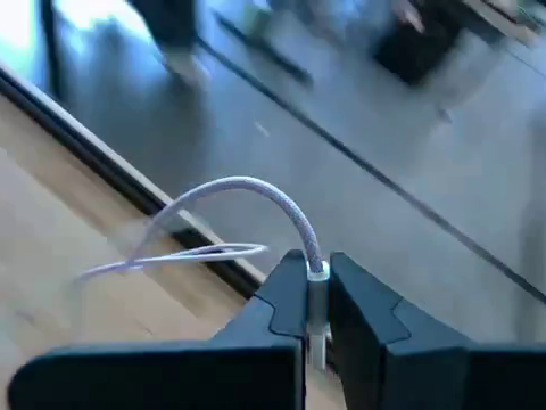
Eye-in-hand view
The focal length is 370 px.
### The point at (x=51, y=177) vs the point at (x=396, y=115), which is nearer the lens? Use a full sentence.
In the depth comparison of the point at (x=51, y=177) and the point at (x=396, y=115), the closer one is the point at (x=51, y=177).

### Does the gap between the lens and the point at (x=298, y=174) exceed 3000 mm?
No

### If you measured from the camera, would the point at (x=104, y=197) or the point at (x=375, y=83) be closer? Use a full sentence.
Between the point at (x=375, y=83) and the point at (x=104, y=197), the nearer to the camera turns out to be the point at (x=104, y=197).

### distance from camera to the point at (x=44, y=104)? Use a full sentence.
The distance between the camera and the point at (x=44, y=104) comes out to 512 mm.

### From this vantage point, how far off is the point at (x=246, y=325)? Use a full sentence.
The distance between the camera and the point at (x=246, y=325) comes out to 65 mm.

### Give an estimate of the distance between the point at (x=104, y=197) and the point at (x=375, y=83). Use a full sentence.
The vector from the point at (x=104, y=197) to the point at (x=375, y=83) has a length of 2542 mm.

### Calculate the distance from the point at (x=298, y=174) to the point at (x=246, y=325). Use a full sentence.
In the real scene, the point at (x=298, y=174) and the point at (x=246, y=325) are separated by 1792 mm, point to point.

